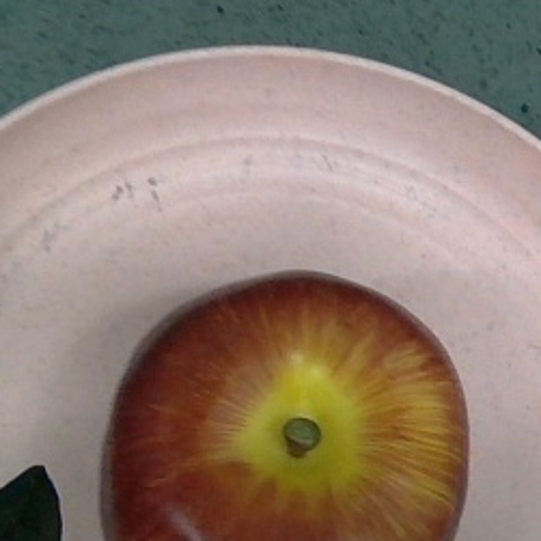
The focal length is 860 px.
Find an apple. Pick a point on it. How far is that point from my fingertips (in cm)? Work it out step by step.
Where the fingertips would meet: pixel (415, 498), depth ~ 10.2 cm
Apple: pixel (289, 438), depth ~ 15.1 cm
Forward = object depth - fingertip depth = 15.1 - 10.2 = 4.9 cm
Right of the fingertips ~ -1.7 cm
Down from the fingertips ~ -0.2 cm
Straight-line distance = sqrt(forward**2 + right**2 + down**2) = sqrt(4.9**2 + (-1.7)**2 + (-0.2)**2) = 5.2 cm
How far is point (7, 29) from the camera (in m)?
0.256
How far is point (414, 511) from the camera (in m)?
0.152
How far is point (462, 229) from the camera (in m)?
0.246
